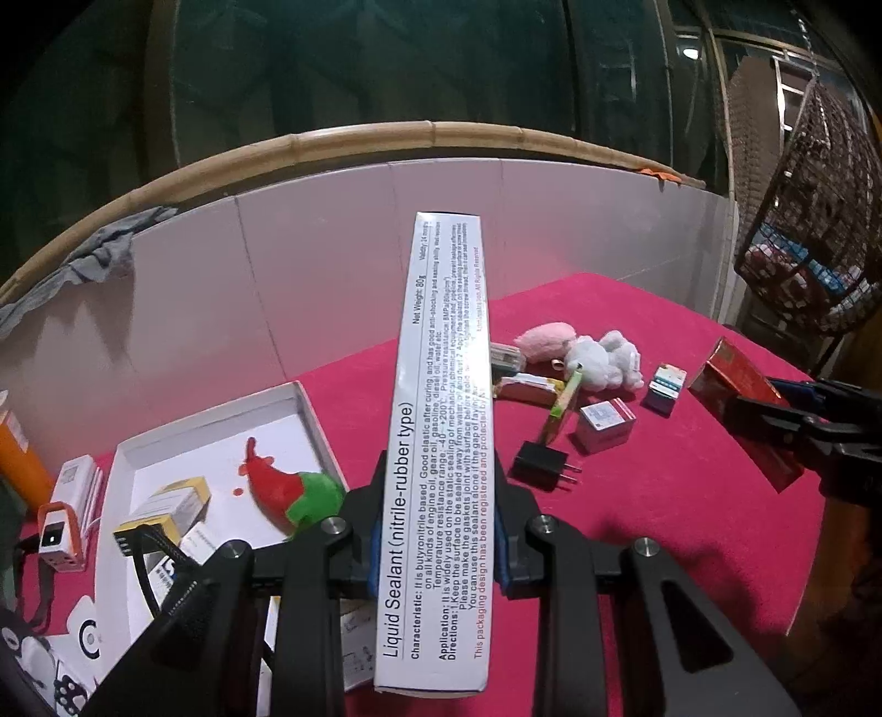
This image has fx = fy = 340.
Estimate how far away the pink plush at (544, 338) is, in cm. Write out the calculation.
True size: about 4.3 cm
Edges: (542, 324), (549, 360)
Size in pixels = sqrt((549 - 542)^2 + (360 - 324)^2) = 37 px
Distance from the camera = focal length * true size / size in pixels = 340 * 4.3 / 37 = 39.5 cm
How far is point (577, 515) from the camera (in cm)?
24.1
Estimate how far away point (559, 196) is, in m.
0.557
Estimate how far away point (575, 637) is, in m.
0.043
